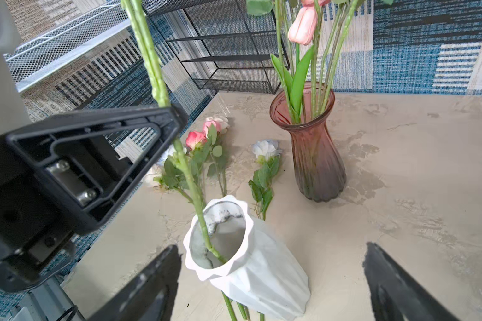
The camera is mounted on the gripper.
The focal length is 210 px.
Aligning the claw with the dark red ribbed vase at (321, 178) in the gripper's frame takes 9 cm right and 15 cm down.
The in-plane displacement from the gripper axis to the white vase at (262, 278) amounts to 1 cm left and 12 cm down.
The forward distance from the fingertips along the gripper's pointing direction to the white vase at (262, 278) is 7 cm.
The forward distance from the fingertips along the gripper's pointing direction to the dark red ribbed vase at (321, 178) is 25 cm.
